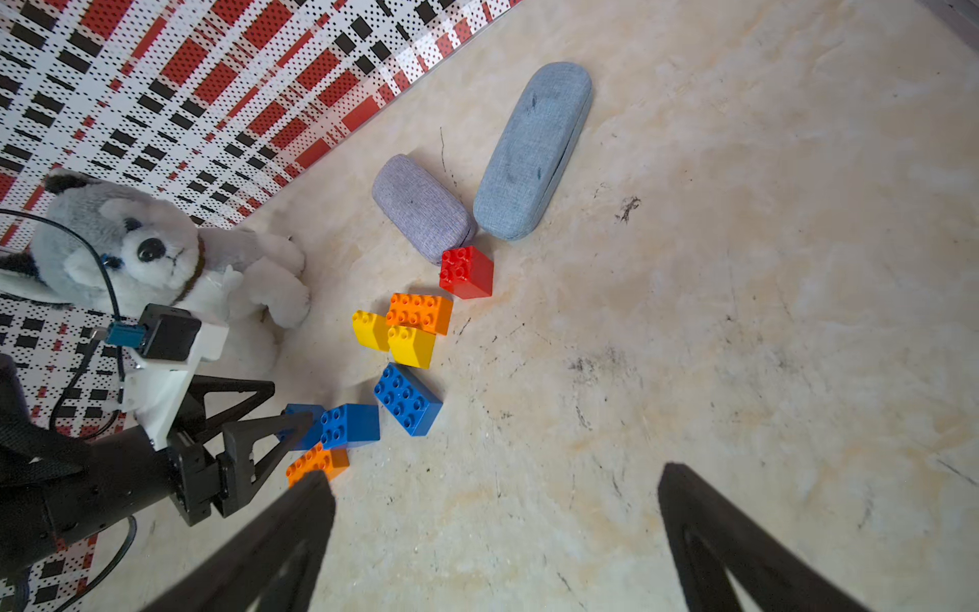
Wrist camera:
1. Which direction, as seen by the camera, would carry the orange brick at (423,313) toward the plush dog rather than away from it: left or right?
left
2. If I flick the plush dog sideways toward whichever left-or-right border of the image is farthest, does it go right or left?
right
